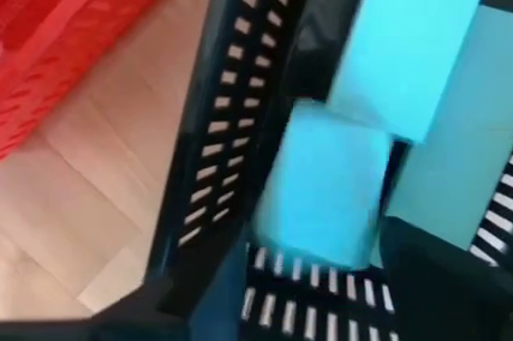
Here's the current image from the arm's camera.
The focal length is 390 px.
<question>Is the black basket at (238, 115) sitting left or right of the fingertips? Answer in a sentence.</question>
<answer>The answer is left.</answer>
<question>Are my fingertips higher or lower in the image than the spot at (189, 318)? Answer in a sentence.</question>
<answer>The fingertips are higher in the image.</answer>
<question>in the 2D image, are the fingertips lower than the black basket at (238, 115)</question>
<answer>Yes.</answer>
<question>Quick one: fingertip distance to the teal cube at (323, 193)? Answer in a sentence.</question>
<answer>It measures 0.5 inches.</answer>
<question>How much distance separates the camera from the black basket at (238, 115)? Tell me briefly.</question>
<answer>Approximately 4.9 inches.</answer>
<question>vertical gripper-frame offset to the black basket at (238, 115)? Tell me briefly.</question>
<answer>A correction of 1.1 inches up.</answer>
